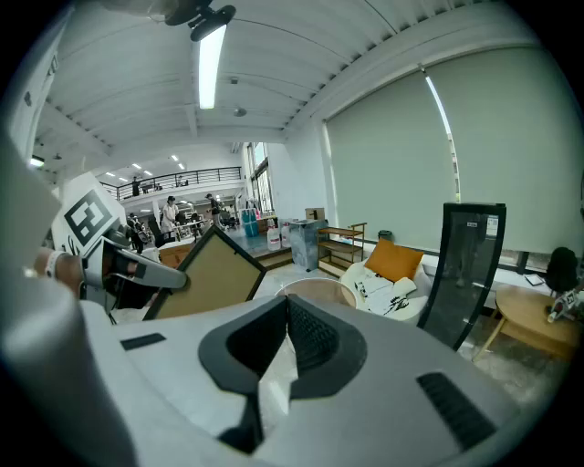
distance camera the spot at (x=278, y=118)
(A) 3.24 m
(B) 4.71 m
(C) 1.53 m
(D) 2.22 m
(D) 2.22 m
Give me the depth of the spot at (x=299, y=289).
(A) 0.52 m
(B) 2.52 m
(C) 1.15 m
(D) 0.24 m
(C) 1.15 m
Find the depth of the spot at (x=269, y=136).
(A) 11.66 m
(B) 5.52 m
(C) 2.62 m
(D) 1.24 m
(C) 2.62 m
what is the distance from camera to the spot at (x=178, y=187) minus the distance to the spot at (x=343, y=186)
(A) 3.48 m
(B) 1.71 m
(A) 3.48 m
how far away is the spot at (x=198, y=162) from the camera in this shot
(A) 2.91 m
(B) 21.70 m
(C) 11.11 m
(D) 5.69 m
(D) 5.69 m
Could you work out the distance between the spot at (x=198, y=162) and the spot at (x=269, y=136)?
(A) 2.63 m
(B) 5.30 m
(B) 5.30 m
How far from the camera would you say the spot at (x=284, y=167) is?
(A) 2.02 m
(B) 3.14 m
(B) 3.14 m
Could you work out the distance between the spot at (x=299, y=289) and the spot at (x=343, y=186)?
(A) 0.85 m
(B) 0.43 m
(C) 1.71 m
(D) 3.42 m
(C) 1.71 m
